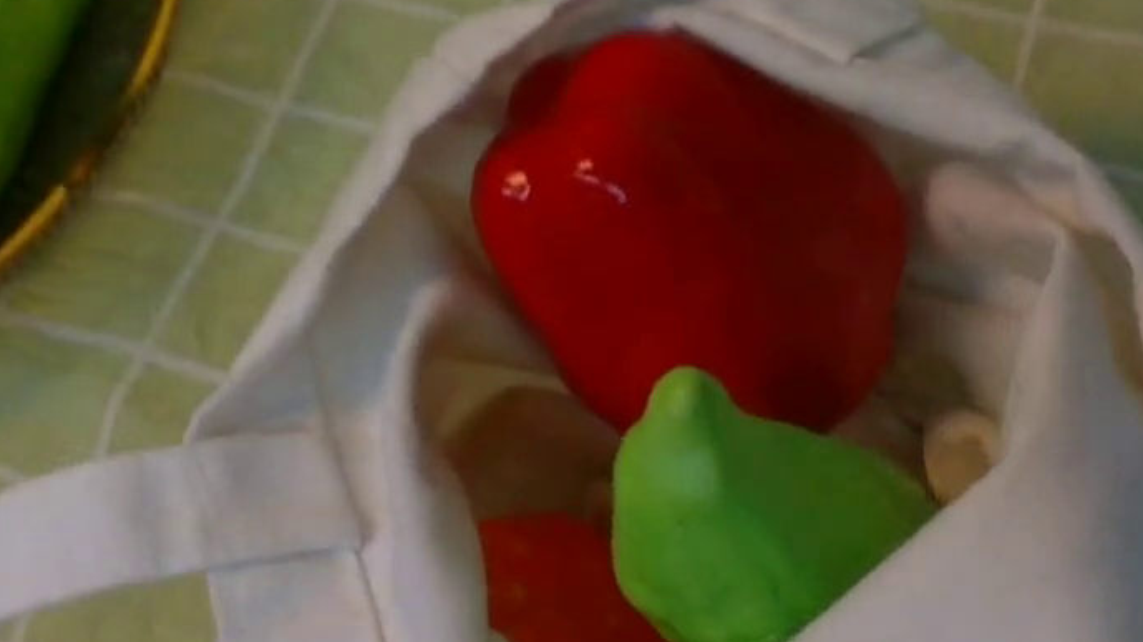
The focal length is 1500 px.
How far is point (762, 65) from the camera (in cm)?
27.6
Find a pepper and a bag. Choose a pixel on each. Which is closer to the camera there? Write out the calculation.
Pepper: at (692, 224), depth ≈ 27.2 cm
Bag: at (1060, 603), depth ≈ 20.8 cm
Compare the depths: 20.8 < 27.2
Answer: bag
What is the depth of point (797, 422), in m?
0.30
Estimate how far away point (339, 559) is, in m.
0.28
